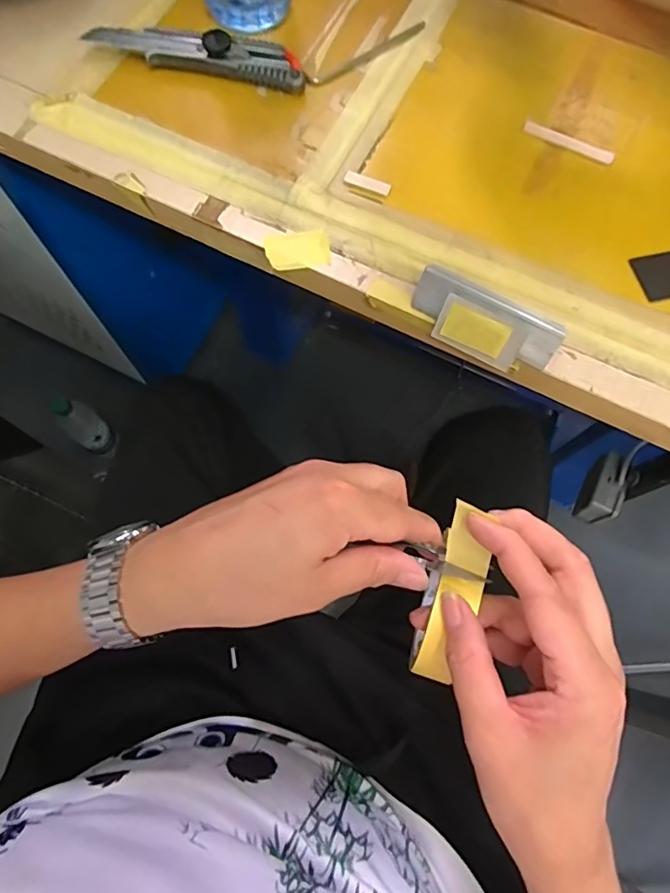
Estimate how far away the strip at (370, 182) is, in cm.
37.6
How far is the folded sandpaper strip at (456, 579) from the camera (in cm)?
30.2
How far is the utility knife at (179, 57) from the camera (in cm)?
41.0
